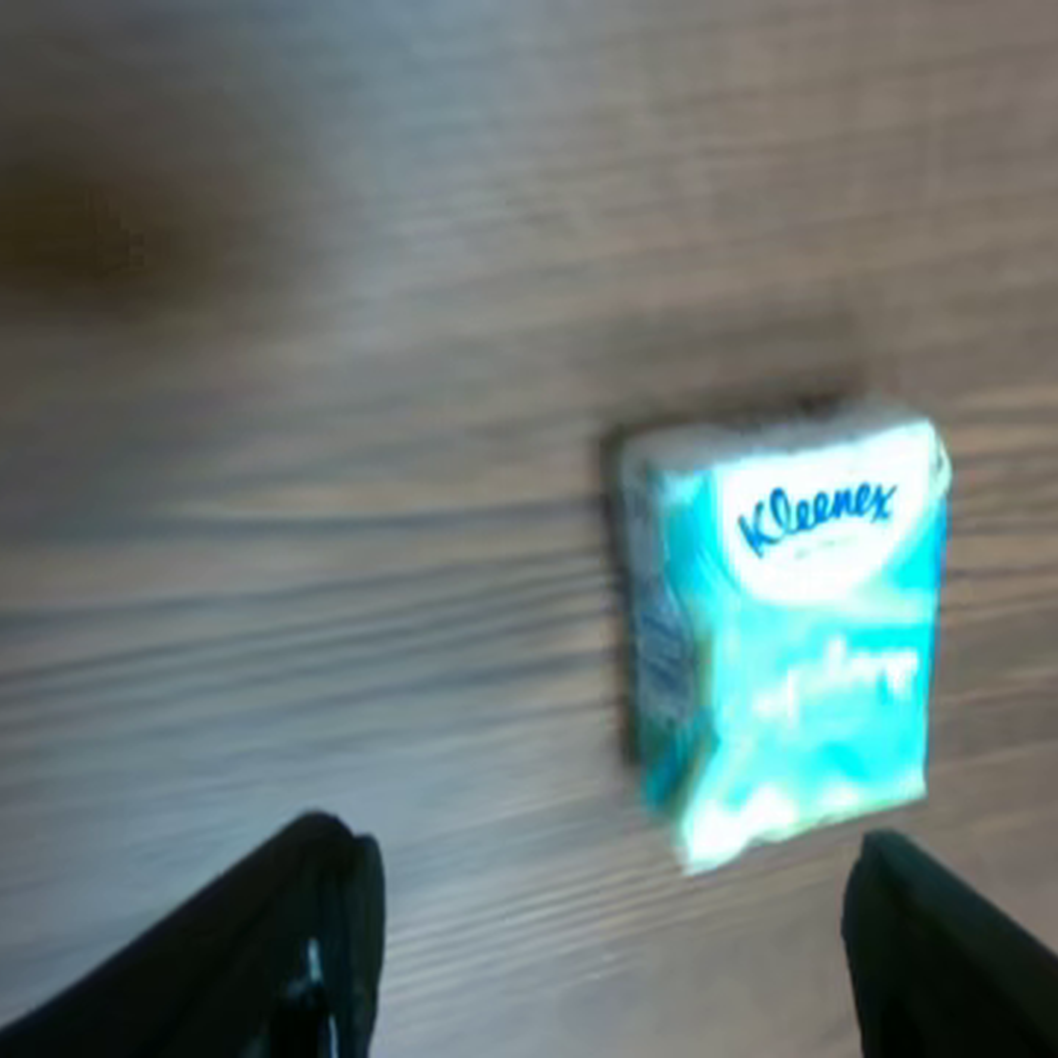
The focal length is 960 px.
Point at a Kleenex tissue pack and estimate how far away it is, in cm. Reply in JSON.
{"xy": [780, 512], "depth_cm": 15.1}
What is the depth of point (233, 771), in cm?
16.4
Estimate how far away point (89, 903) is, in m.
0.163
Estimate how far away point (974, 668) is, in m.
0.219
